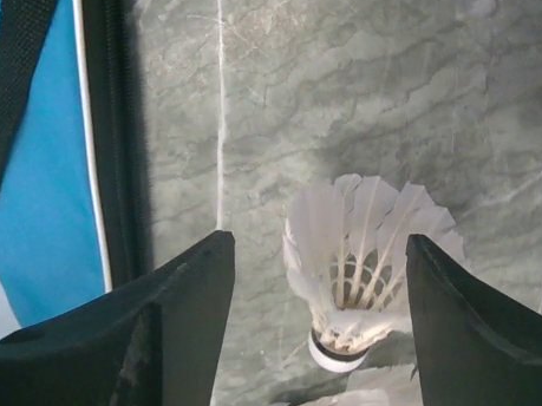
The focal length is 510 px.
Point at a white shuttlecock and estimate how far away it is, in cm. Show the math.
Position in the image: (354, 218)
Endpoints: (349, 175), (396, 331)
Apparent size = √((396 − 349)² + (331 − 175)²) = 163 px
Physical size ≈ 6.0 cm
Depth = focal length × physical size / apparent size = 510 × 6.0 / 163 = 18.8 cm
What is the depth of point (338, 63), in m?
0.19
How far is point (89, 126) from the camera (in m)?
0.20
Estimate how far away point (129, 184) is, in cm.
21.7
